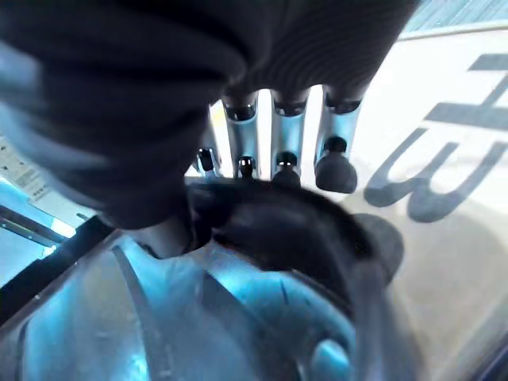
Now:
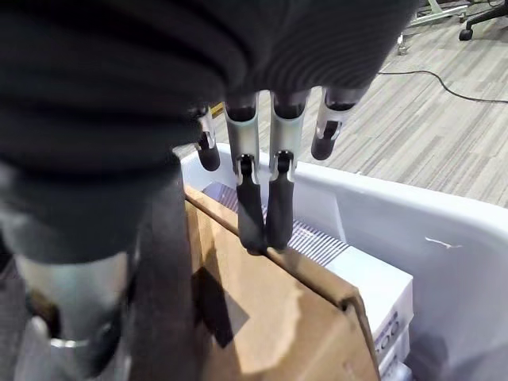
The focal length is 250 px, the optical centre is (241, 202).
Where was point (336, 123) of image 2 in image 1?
on the gripper
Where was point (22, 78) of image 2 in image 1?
on the gripper
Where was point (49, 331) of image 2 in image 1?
moved
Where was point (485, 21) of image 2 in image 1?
out of view
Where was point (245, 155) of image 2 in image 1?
moved
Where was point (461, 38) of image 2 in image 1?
out of view
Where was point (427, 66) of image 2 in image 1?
out of view
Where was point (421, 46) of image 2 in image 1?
out of view
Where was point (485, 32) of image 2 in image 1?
out of view
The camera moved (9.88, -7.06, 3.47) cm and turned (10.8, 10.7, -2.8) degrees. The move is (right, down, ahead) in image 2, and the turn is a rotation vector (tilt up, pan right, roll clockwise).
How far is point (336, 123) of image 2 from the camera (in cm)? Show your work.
Match in image 1: it moves with the camera, so can't triangulate
Depth by eye ≈ 11.7 cm
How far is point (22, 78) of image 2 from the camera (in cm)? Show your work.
Match in image 1: it moves with the camera, so can't triangulate
Depth by eye ≈ 4.3 cm
